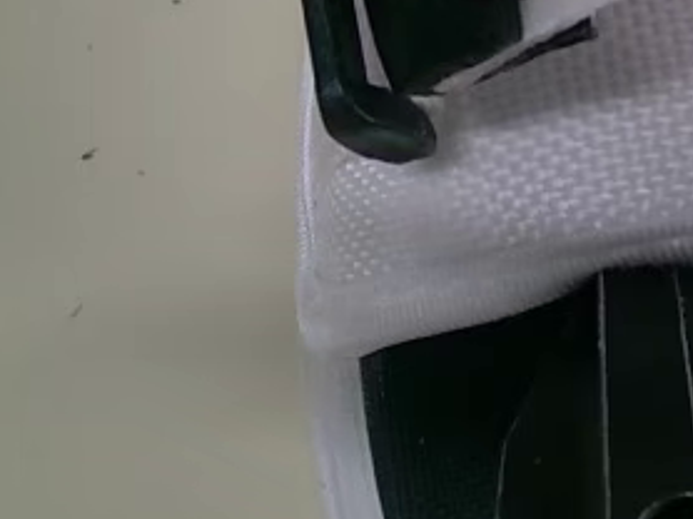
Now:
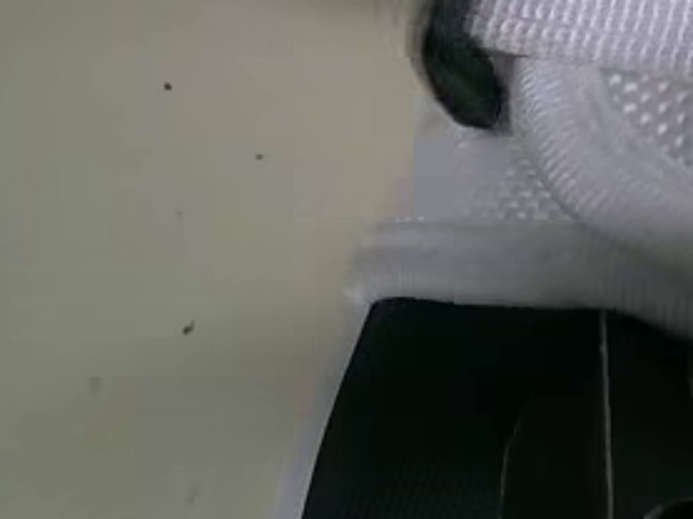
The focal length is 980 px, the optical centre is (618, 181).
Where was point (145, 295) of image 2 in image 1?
[44, 119]
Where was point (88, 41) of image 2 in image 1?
out of view
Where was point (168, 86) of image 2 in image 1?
out of view
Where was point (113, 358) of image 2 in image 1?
[4, 174]
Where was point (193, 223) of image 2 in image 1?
[99, 56]
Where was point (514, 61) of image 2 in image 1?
moved
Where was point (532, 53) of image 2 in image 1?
moved
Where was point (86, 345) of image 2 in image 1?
out of view
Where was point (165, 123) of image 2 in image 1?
out of view
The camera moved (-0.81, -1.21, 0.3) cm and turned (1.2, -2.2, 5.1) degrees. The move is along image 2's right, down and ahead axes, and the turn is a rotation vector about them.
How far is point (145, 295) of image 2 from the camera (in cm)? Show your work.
In image 1: (44, 119)
Lens distortion: too large to triangulate
Depth by eye ≈ 11.1 cm
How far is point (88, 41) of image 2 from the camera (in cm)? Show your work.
In image 1: out of view, so can't triangulate
Depth by eye ≈ 12.3 cm
